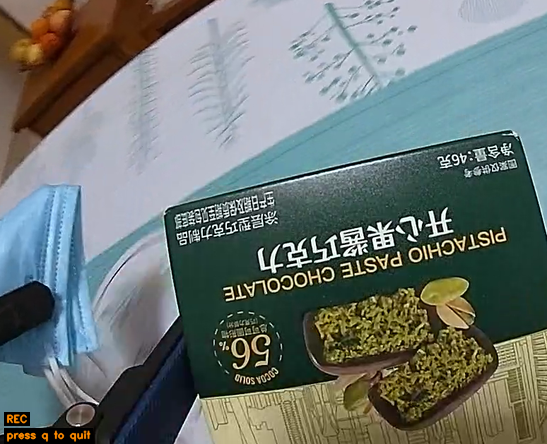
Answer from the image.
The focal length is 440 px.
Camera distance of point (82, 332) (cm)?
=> 19
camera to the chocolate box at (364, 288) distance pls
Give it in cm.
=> 10
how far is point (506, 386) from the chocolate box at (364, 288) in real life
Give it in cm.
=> 4
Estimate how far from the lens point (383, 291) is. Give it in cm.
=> 9
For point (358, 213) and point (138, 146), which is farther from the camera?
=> point (138, 146)
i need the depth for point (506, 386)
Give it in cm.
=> 8
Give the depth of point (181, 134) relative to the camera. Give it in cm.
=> 32
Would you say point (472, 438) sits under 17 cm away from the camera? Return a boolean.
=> True
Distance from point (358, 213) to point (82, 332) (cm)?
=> 15
